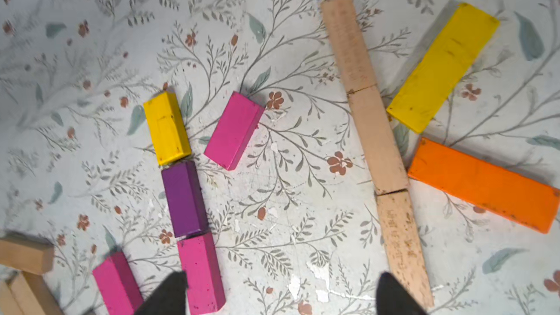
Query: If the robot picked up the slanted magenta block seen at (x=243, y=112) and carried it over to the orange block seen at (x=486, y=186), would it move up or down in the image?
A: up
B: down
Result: B: down
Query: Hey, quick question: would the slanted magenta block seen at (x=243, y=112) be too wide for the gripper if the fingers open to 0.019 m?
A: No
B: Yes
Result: B: Yes
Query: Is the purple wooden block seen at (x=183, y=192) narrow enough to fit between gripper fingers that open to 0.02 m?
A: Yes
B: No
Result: B: No
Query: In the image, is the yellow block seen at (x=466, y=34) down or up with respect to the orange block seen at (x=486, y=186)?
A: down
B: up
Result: B: up
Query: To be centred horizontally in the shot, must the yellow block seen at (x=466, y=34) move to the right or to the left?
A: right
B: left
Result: B: left
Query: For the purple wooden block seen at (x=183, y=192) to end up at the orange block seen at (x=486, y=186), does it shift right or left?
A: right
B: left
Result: A: right
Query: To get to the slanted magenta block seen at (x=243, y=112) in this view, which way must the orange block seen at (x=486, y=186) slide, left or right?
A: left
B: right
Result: A: left
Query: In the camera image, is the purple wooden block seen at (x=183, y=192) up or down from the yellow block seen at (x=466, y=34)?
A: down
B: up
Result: A: down
